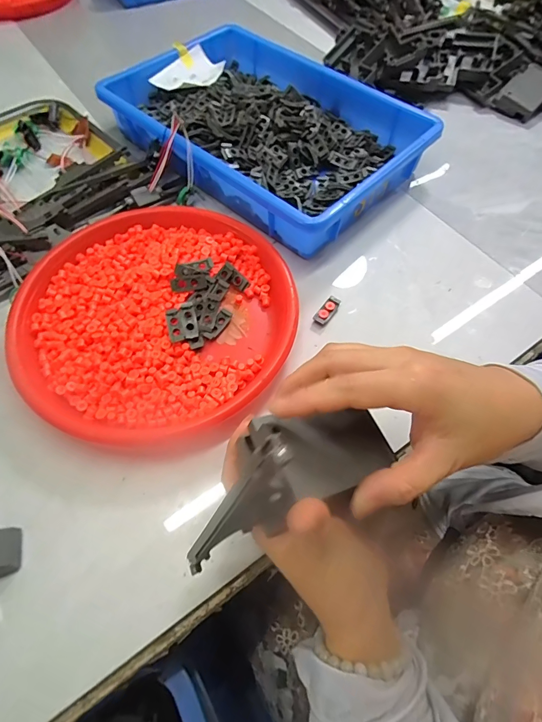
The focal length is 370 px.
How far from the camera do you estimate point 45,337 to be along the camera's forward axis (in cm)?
34.3

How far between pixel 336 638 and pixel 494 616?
0.410ft

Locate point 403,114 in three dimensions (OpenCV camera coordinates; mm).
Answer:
(165, -307, 462)

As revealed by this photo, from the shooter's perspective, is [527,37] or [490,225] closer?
[490,225]

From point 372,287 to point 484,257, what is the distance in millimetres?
142

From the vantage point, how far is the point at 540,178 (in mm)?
498

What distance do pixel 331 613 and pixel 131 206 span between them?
0.41m

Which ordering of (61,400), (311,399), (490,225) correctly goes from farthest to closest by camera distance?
(490,225), (61,400), (311,399)

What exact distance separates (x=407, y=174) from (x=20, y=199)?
0.48 meters

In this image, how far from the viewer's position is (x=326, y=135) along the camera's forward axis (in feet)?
1.55

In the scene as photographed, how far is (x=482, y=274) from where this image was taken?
403 mm

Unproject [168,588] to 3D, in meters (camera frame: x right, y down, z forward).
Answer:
(-0.073, 0.162, 0.263)

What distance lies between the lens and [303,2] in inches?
28.29

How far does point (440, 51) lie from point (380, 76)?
0.12 meters

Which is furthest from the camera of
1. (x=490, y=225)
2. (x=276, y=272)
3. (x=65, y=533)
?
(x=490, y=225)

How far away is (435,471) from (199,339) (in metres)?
0.24

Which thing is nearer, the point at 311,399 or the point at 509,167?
the point at 311,399

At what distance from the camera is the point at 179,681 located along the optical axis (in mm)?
302

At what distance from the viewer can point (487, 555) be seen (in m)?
0.28

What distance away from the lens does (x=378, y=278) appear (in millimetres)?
404

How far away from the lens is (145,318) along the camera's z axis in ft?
1.18

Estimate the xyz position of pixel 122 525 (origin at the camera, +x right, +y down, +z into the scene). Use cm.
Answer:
(-11.4, 12.6, 28.4)

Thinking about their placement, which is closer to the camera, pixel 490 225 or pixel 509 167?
pixel 490 225
